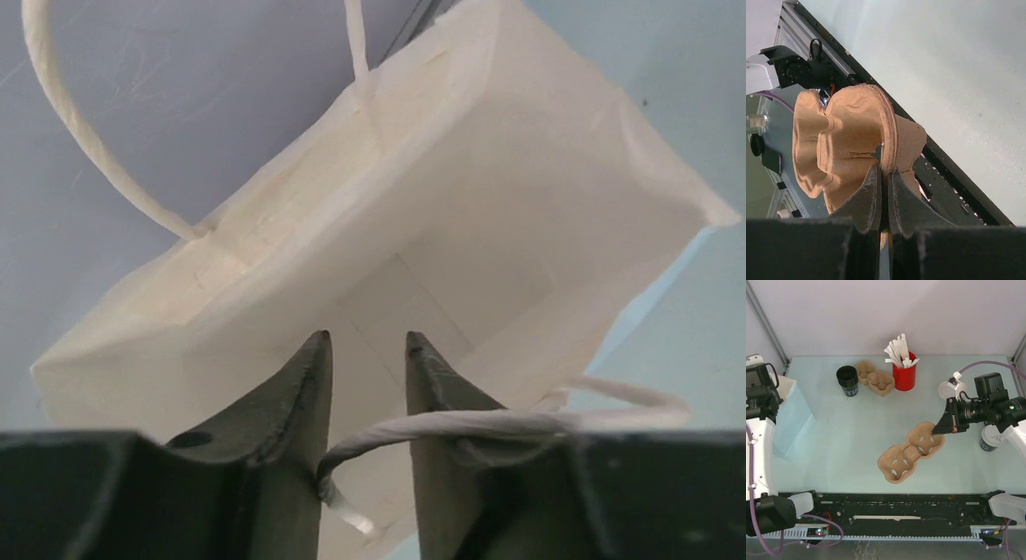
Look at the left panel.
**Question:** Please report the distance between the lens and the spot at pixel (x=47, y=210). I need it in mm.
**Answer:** 238 millimeters

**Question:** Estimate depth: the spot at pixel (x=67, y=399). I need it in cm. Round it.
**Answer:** 17 centimeters

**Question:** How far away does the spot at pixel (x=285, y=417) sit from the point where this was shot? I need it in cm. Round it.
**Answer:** 8 centimeters

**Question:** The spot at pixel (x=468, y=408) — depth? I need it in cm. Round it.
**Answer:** 9 centimeters

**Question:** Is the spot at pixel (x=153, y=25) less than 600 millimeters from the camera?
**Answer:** yep

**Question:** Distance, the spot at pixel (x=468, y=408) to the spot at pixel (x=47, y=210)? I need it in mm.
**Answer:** 236 millimeters

